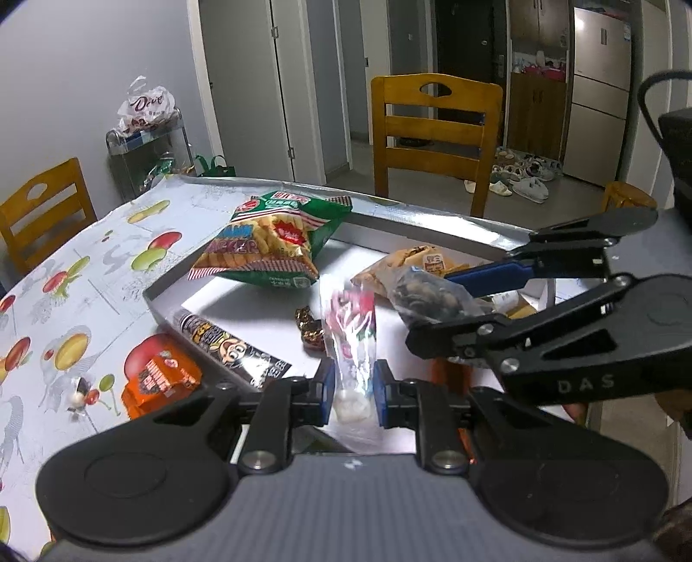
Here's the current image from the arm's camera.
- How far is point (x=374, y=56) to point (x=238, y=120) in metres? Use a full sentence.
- distance from point (x=374, y=56) to point (x=238, y=120) is roughly 1.51 m
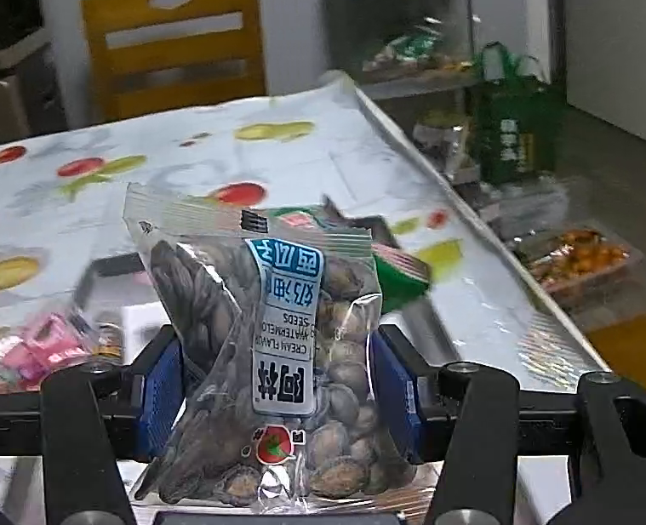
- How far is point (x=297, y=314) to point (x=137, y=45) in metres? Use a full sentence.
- distance from point (x=297, y=314) to point (x=137, y=45) is roughly 1.40 m
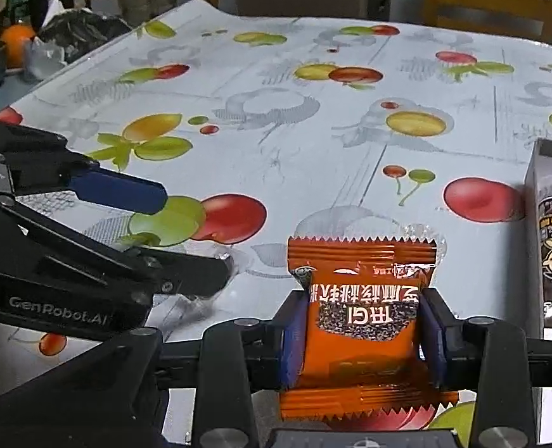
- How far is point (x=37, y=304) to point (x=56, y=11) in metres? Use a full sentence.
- distance from point (x=37, y=304) to point (x=56, y=11) is roughly 0.61 m
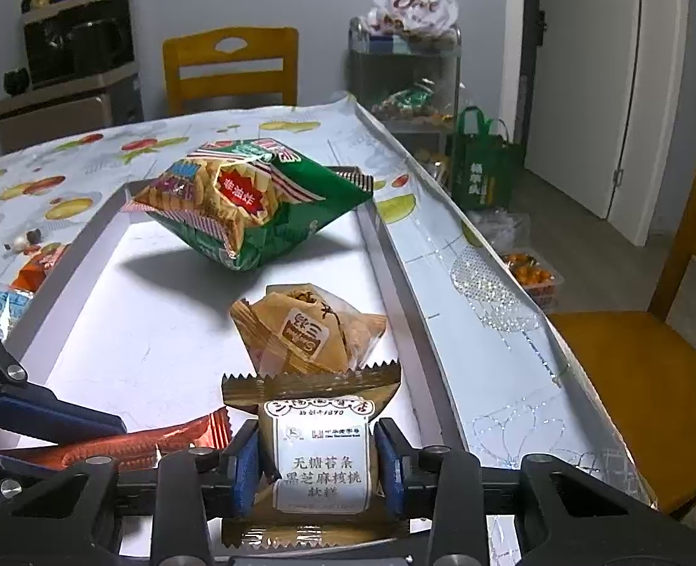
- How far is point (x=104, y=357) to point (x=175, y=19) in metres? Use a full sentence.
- distance from point (x=104, y=357) to point (x=175, y=19) is roughly 1.48 m
